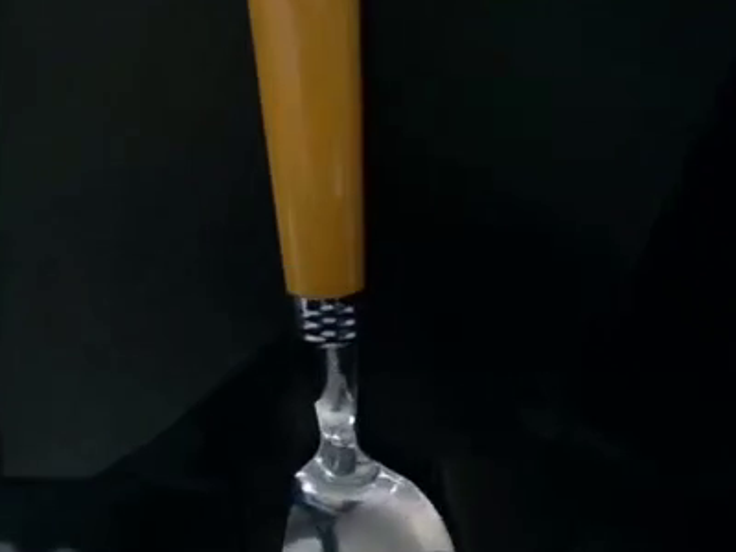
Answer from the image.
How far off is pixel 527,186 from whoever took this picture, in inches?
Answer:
3.8 inches.
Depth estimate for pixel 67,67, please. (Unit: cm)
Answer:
10.1 centimeters.
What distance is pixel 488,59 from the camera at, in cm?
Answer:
9.1 centimeters.
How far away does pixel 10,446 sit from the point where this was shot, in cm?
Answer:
12.4 centimeters.
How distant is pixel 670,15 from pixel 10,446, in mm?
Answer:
150 millimeters.
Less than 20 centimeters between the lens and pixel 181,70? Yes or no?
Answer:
Yes.
